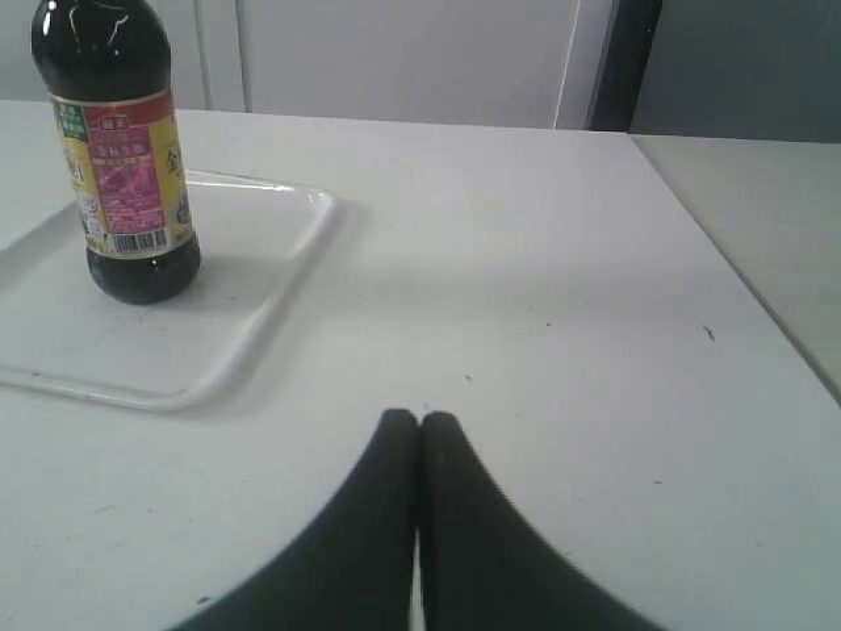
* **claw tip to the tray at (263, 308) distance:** 31.1 centimetres.
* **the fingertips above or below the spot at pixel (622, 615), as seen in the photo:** Above.
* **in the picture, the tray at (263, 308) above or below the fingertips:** Above.
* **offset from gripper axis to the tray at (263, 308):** Left: 9.5 centimetres; down: 8.5 centimetres.
